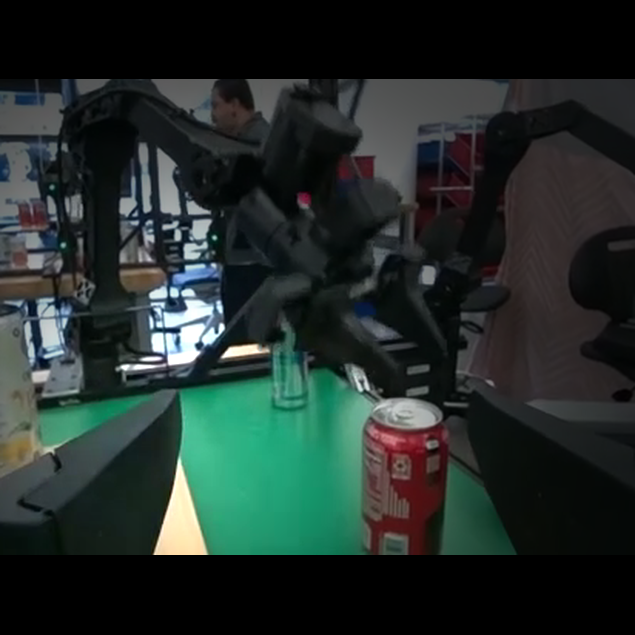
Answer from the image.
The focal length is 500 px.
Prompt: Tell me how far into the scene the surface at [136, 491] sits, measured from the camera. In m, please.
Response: It's about 0.078 m away.

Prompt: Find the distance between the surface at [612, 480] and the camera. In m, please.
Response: Depth: 0.069 m.

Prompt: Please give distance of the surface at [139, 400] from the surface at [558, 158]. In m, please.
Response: ~2.338 m

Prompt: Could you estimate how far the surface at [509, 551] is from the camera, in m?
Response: I'd say 0.426 m.

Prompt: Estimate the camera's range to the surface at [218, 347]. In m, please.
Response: The depth is 0.825 m.

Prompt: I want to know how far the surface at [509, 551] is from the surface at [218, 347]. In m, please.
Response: approx 0.536 m

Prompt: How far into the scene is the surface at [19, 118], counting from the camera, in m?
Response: 3.508 m or so.

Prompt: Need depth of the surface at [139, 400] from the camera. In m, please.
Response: Approximately 0.728 m.

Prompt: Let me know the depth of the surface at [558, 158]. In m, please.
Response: Somewhere near 2.406 m.

